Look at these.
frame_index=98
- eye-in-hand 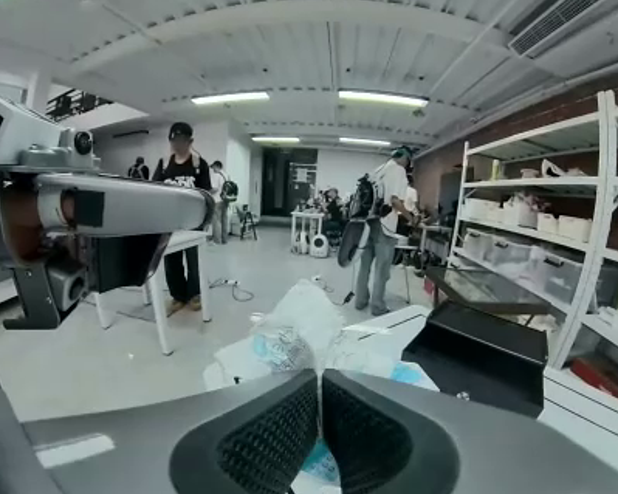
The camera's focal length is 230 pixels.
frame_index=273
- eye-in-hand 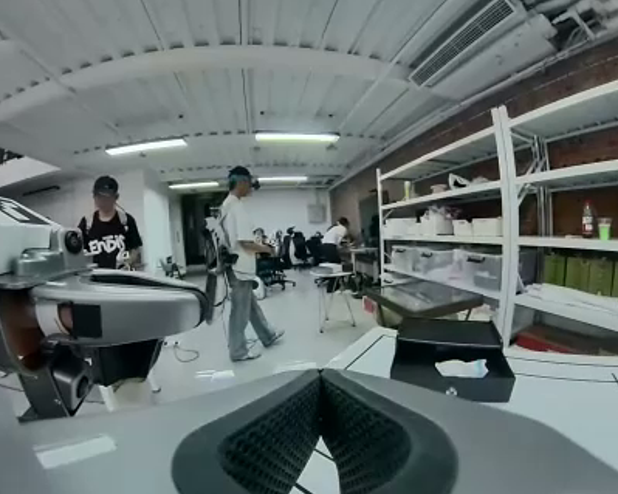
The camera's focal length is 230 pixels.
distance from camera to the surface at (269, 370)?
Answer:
1.84 m
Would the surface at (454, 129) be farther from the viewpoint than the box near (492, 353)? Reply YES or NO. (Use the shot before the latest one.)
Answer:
YES
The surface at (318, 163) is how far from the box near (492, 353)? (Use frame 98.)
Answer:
5.36 m
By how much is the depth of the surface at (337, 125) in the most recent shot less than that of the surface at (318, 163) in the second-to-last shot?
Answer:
1.47 m
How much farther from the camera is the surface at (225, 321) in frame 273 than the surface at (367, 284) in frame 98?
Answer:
0.64 m
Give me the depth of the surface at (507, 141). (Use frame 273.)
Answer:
1.30 m
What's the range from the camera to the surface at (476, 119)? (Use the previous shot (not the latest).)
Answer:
3.22 m
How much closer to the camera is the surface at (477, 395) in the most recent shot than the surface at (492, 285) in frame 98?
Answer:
0.95 m
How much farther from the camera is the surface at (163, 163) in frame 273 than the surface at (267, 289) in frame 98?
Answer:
1.93 m
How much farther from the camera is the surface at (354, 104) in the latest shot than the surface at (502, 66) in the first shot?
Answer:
1.17 m
